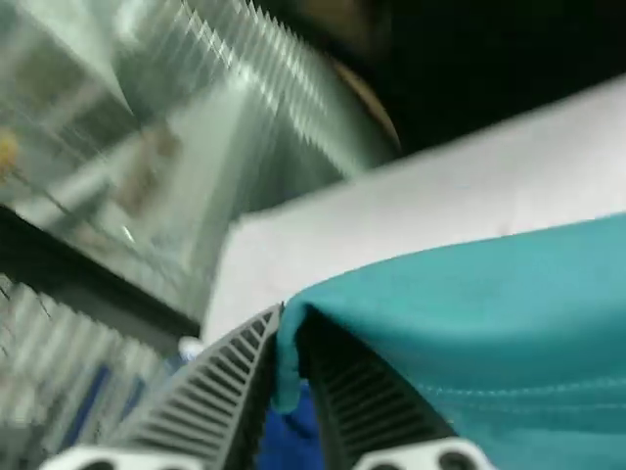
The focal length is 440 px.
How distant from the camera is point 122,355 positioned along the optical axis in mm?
579

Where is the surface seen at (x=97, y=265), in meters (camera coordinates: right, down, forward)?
(-0.242, 0.034, 0.494)

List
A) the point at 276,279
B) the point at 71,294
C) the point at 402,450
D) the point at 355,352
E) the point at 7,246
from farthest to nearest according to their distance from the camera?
the point at 276,279 → the point at 71,294 → the point at 7,246 → the point at 355,352 → the point at 402,450

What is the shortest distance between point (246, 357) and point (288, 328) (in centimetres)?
1.4

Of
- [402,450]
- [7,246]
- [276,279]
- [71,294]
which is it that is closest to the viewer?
[402,450]

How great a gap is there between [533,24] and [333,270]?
13.76 inches

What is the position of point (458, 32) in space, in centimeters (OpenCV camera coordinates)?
(17.2, -24.3, 53.3)

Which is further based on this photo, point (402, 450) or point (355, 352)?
point (355, 352)

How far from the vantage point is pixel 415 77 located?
2.029 feet

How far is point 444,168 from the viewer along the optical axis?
492 millimetres

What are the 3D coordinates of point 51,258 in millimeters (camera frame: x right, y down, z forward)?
(-268, 24, 451)

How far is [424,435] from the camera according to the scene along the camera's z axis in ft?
0.267

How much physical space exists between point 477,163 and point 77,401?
53.4 centimetres

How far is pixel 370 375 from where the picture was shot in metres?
0.098

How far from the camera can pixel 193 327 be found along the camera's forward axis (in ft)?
1.909

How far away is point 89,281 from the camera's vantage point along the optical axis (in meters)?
0.485

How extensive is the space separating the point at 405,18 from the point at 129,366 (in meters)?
0.573

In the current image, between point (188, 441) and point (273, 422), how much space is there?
33.6 cm

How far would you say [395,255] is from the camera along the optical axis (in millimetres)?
469

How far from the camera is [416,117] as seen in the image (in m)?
0.682

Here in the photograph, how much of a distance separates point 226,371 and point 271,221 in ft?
1.771

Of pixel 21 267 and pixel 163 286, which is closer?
pixel 21 267
